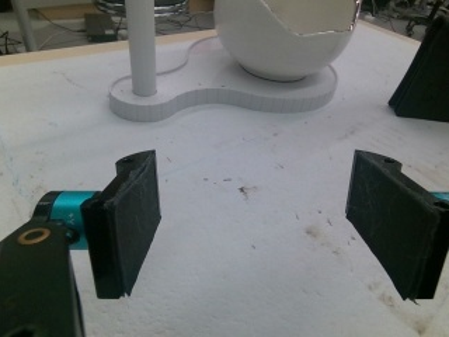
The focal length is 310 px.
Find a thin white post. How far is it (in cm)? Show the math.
Location: (143, 89)
Edges: (130, 48), (155, 47)
Span in pixels = √((155 - 130)² + (48 - 47)²) = 25 px
Real span ≈ 1.9 cm
Distance = focal length · real span / span in pixels = 310 · 1.9 / 25 = 23.6 cm
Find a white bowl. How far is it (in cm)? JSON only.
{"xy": [284, 37], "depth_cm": 25.4}
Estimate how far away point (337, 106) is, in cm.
31.6
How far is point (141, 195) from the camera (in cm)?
9.0
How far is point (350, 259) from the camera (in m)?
0.176
